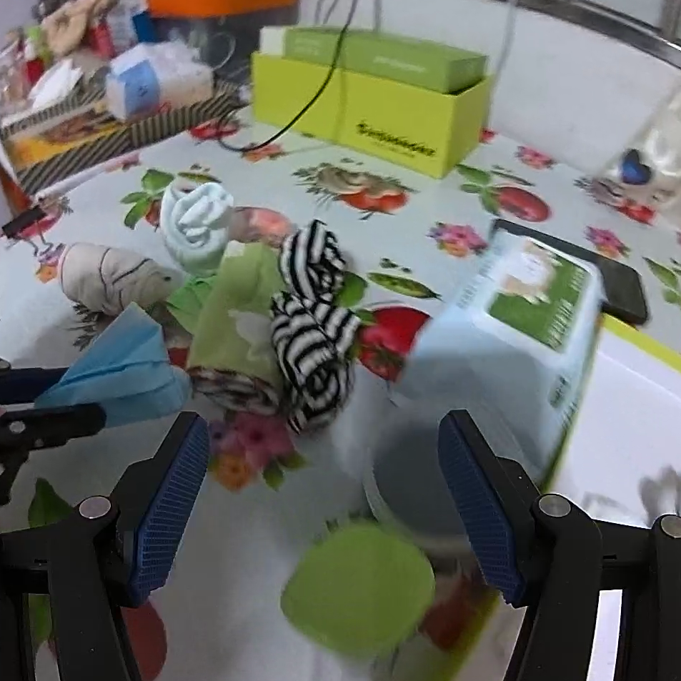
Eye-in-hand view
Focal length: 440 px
### Which object, the green box located at 419,129 or the black-and-white striped fabric sock located at 315,332, has more distance to the camera? Reply in plain English.
That would be the green box.

### Give me a length estimate for the black-and-white striped fabric sock located at 315,332. No need to be exact. Reply in plain English.
It's 11 cm long.

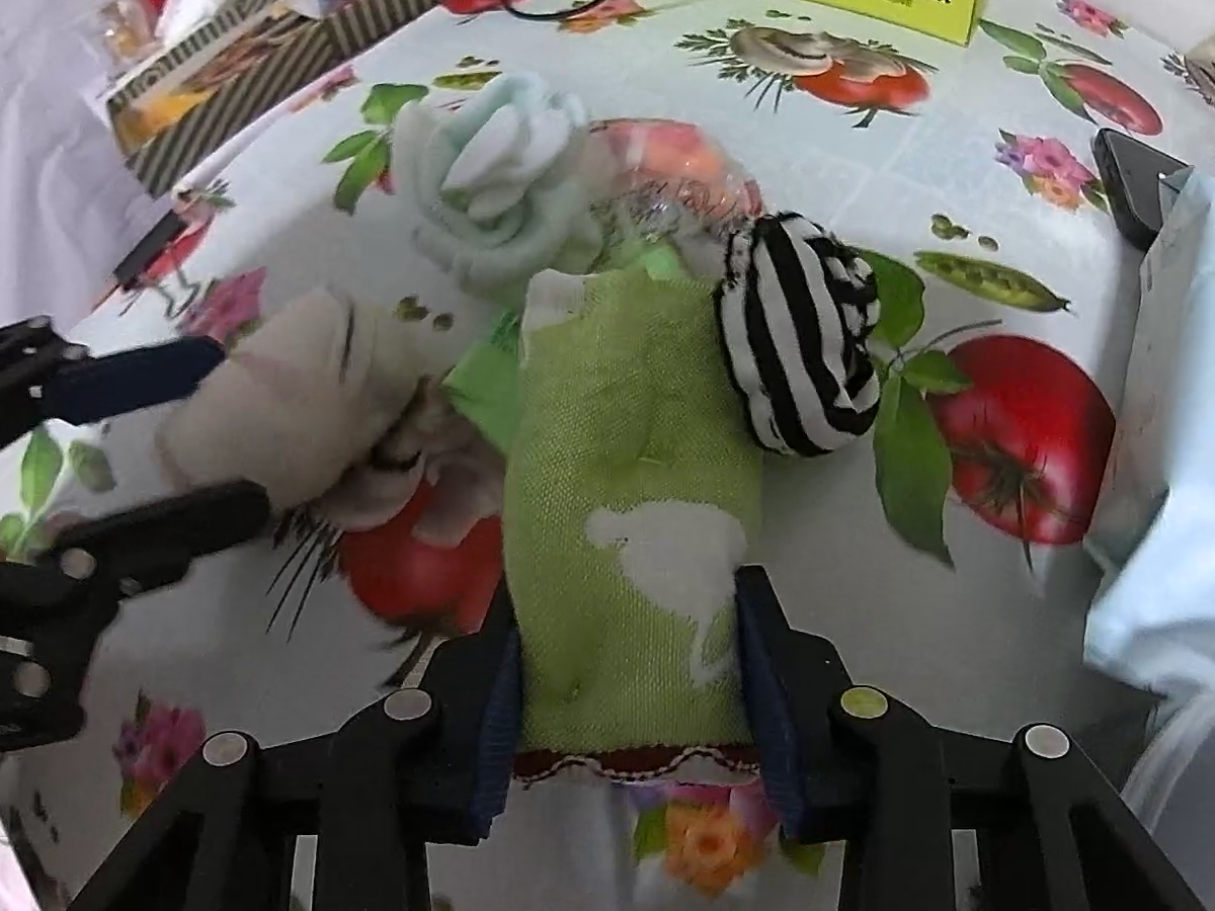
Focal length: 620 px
### Which object, the green towel located at 632,473 or the phone, has more distance to the camera? Reply in plain English.
That would be the phone.

